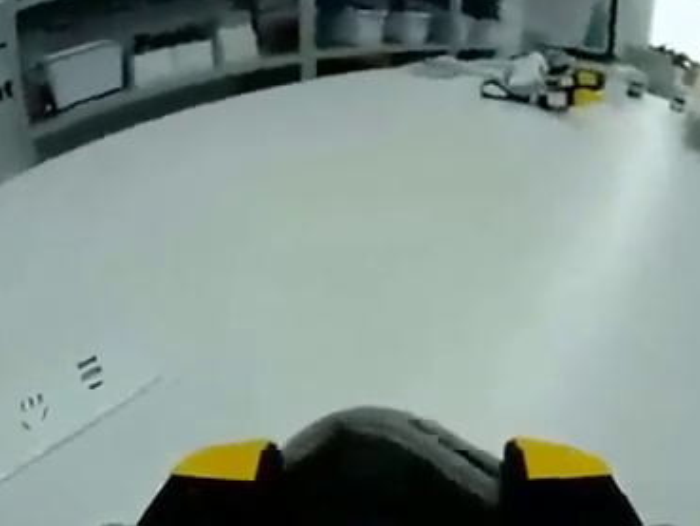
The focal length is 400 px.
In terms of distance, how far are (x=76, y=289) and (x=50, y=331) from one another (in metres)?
0.044

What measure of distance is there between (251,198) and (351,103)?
0.379 metres

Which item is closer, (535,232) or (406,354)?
(406,354)

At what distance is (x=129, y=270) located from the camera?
0.259 meters

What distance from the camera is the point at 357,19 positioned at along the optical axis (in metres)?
2.276

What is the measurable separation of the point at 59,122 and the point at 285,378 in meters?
1.798

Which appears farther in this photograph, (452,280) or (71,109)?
(71,109)

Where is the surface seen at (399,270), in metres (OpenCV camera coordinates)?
(0.030, 0.005, 0.245)

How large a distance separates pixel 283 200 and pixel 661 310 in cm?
29.7

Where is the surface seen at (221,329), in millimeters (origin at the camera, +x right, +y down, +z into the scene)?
(-70, 35, 209)

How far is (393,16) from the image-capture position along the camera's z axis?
2.494m

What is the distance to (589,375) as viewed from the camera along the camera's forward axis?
0.167 m

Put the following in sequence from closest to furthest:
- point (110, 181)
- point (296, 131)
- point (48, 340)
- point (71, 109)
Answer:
point (48, 340) < point (110, 181) < point (296, 131) < point (71, 109)

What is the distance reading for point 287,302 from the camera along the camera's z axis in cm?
22.5

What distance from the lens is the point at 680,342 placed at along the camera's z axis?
17.3 cm

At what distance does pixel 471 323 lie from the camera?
204 millimetres

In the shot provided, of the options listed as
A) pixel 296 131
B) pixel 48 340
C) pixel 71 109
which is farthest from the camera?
pixel 71 109

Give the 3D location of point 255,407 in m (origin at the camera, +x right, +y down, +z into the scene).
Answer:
(-0.042, 0.063, 0.166)

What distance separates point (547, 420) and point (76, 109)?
1925 millimetres

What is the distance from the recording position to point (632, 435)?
0.134 metres

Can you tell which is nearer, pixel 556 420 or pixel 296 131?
pixel 556 420

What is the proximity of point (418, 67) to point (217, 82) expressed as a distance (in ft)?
5.753

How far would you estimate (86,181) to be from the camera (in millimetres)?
432
